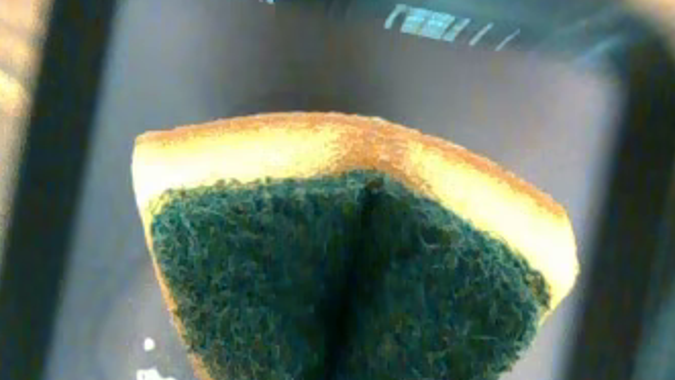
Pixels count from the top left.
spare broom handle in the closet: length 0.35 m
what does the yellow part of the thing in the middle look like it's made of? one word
Foam

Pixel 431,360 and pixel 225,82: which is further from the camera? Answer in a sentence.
Pixel 225,82 lies farther out.

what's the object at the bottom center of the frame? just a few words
A bent scrubbing sponge

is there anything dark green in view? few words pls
Yes, there is

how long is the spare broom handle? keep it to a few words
0.35 m

